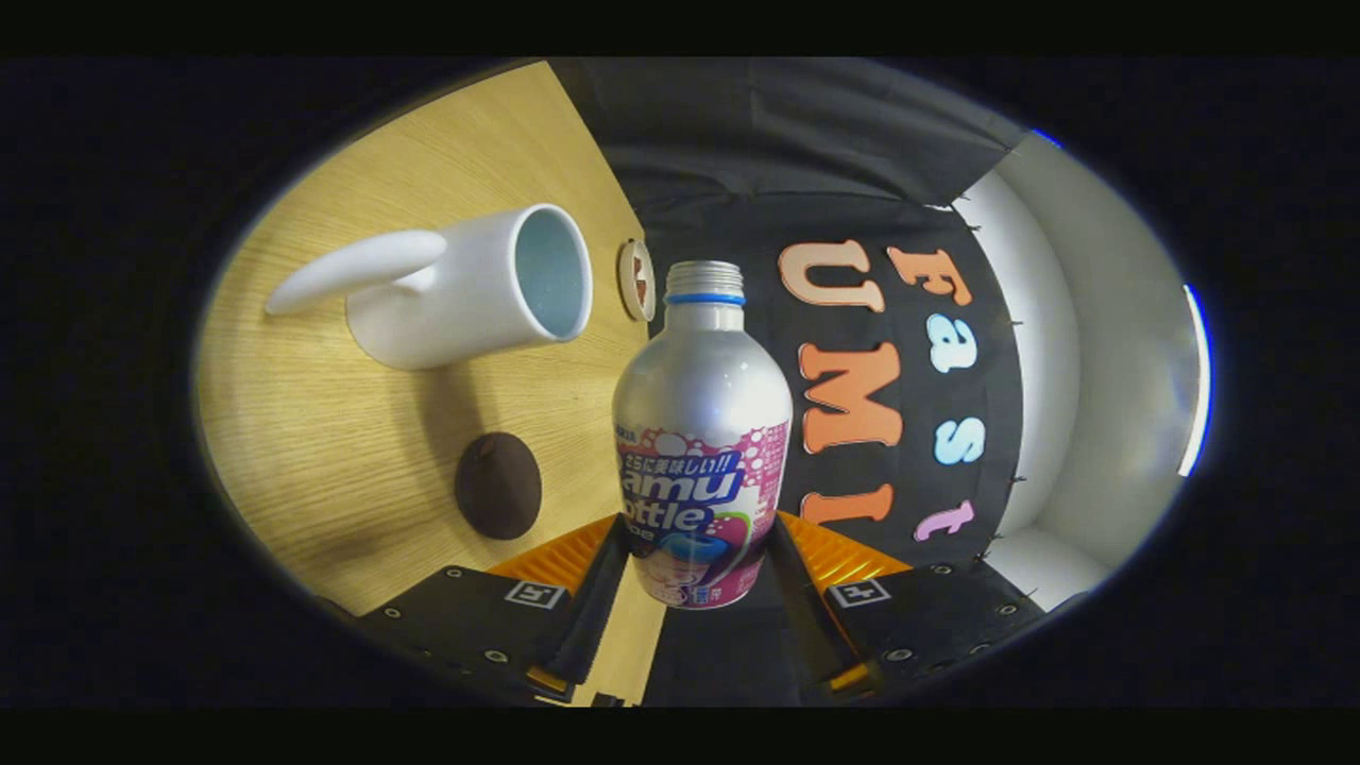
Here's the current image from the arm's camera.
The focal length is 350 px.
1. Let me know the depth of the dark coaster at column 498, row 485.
221 mm
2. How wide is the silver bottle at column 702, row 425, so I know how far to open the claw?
58 mm
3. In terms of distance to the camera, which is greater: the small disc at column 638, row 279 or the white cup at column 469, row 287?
the small disc
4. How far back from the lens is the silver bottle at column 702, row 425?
101 mm
